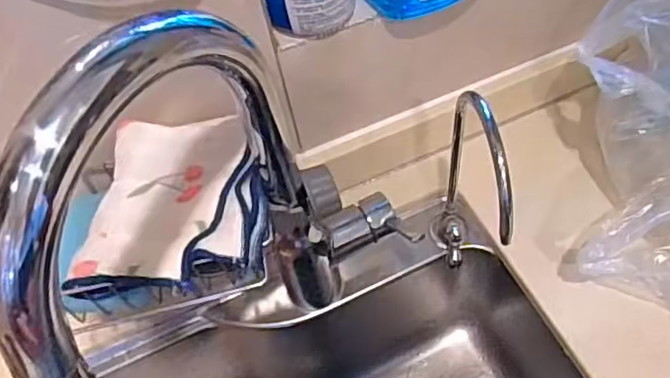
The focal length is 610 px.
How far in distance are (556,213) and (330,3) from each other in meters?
0.309

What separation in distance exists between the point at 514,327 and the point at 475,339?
0.168ft

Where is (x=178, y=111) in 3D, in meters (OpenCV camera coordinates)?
(-0.123, -0.062, 0.524)

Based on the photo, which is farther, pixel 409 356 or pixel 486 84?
pixel 409 356

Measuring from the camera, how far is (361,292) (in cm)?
61.8

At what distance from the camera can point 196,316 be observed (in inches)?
24.07

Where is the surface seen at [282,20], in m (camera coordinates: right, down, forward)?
(-0.039, -0.130, 0.494)

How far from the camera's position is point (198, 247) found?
0.444m

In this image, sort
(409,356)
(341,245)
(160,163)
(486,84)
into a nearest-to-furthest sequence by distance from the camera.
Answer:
(160,163) < (341,245) < (486,84) < (409,356)

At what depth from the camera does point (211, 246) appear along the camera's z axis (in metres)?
0.444

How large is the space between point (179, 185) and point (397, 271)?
0.760 ft

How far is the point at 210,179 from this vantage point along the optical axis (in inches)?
19.00

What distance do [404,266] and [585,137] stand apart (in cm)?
25.8

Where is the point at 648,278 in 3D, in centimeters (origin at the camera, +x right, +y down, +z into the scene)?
(28.1, 8.0, 50.9)

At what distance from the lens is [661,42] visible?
1.584 ft

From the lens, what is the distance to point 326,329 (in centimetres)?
65.8

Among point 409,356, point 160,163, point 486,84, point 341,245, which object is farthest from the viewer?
point 409,356

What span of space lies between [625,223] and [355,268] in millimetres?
276

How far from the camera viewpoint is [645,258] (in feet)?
1.688

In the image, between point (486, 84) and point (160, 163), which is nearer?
point (160, 163)

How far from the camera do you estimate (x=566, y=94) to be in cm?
70.1

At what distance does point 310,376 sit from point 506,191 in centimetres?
40.8
